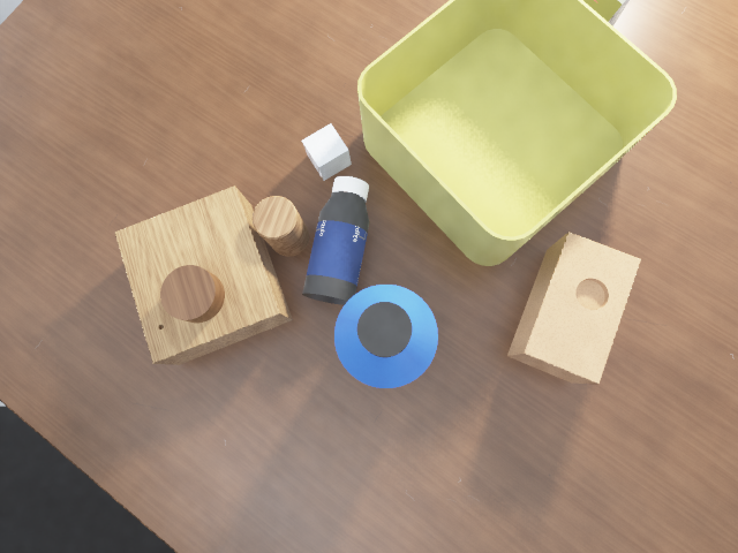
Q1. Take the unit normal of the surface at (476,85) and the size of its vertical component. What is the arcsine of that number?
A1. 90 degrees

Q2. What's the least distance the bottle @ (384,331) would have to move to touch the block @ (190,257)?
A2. 5.1 centimeters

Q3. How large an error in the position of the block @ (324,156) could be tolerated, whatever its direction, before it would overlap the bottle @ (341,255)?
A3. 1.4 centimeters

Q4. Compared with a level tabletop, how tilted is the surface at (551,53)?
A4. 90 degrees

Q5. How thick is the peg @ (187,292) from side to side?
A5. 4.1 centimeters

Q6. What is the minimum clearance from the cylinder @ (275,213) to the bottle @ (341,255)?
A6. 0.9 centimeters

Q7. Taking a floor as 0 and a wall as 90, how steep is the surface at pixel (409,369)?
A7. 56 degrees

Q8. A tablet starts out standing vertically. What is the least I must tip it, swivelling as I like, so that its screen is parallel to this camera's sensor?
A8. 78 degrees

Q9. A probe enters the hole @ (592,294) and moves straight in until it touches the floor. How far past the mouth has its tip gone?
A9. 0.7 centimeters

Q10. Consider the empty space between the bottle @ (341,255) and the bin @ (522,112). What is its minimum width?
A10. 2.6 centimeters

